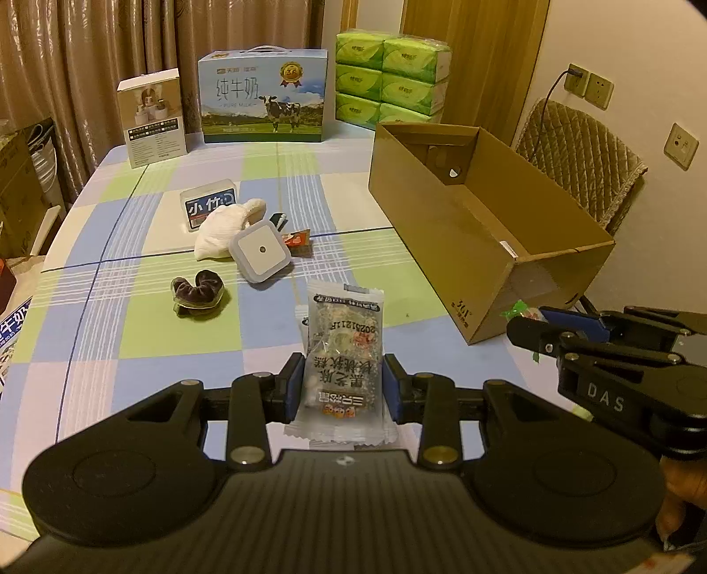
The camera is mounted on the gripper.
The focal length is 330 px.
Q: Please tell me the depth of the spot at pixel [223, 103] as seen from the camera. [cm] Roughly is fine. Don't use digits.
A: Sixty-one centimetres
Q: The spot at pixel [362, 209] vs the spot at pixel [492, 37]: is the first one nearer the camera? (Y/N)
A: Y
Q: Tell me how far it is between the spot at pixel [224, 167] and the spot at pixel [506, 173]. [cm] Roughly is fine. Don't use digits.
A: Fifty-three centimetres
Q: If I drew a straight line from the spot at pixel [480, 282] to the spot at pixel [255, 422], how long would it be? [cm] Roughly is fine. Don't use digits.
A: Thirty centimetres
Q: What is the depth value of the spot at pixel [480, 282]? [cm] Roughly is fine. Don't use digits.
A: Thirty-two centimetres
Q: Along the viewing direction, how far away is the spot at pixel [224, 167]? [cm] Roughly is fine. Don't use digits.
A: Fifty-nine centimetres
Q: What is the Euclidean distance between the spot at pixel [362, 209] and the spot at pixel [223, 103]? [cm] Roughly is fine. Don't use digits.
A: Forty centimetres
